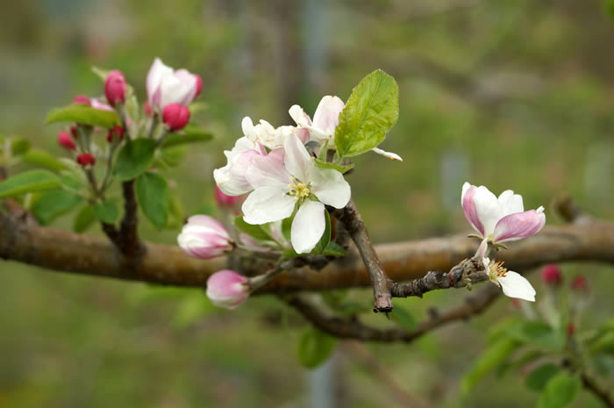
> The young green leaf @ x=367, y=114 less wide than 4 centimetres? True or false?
True
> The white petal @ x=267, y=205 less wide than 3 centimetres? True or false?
True
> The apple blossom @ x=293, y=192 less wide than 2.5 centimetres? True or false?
False
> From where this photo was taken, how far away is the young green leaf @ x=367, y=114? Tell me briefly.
It's roughly 34.4 centimetres from the lens.
